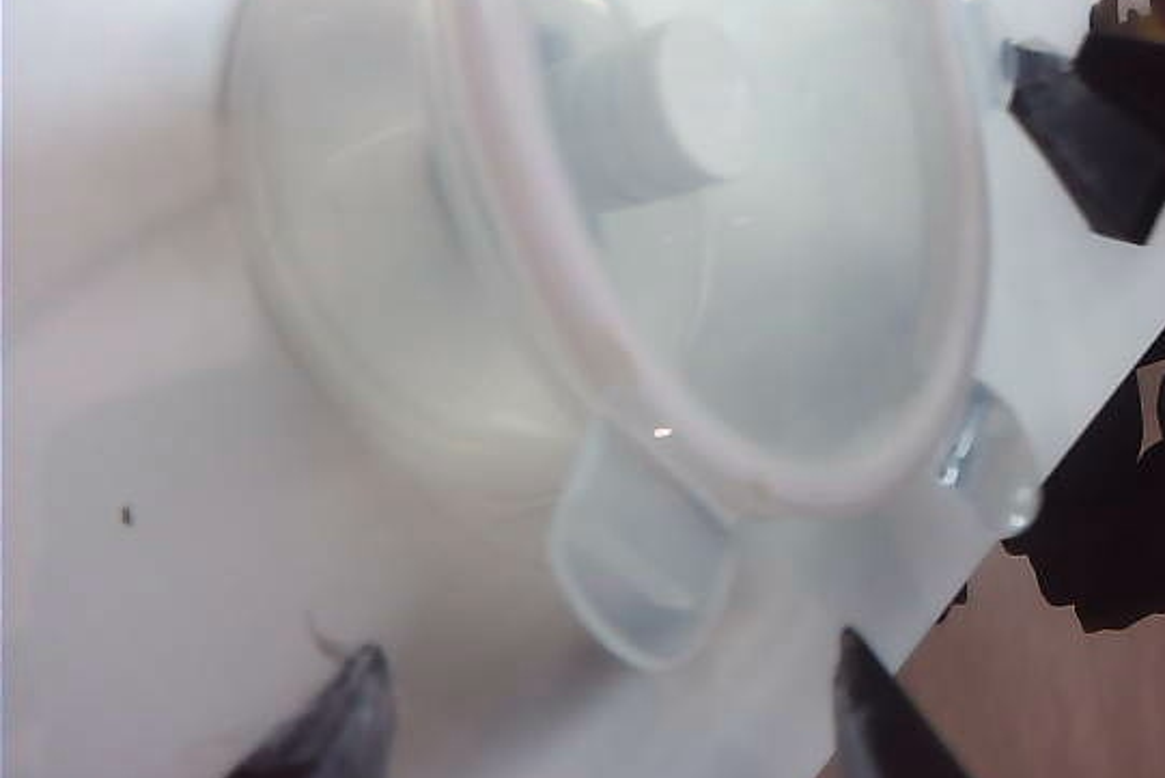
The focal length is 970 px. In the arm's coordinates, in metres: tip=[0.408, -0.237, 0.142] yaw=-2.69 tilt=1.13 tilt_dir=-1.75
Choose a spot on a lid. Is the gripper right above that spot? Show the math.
Lid: at (711, 121)
Going straight down, the gripper lands at: (146, 636)
Error right in the image ≈ 0.052 m
Error up in the image ≈ 0.091 m
Image right, in the arm's axes = (cos(yaw), sin(yaw)) = (cos(-2.69), sin(-2.69)) = (-0.900, -0.436)
Image up, in the arm's axes = (-sin(yaw), cos(yaw)) = (0.436, -0.900)
Move = error right × image right + error up × image up = 0.052 × (-0.900, -0.436) + 0.091 × (0.436, -0.900) = (-0.007, -0.105) m
Target = tip + move = (0.408, -0.237) + (-0.007, -0.105) = (0.401, -0.342) m
Length of the move = √((-0.007)² + (-0.105)²) = 0.105 m
Lined up (within 0.02 m)? 0.105 ≥ 0.02, so no
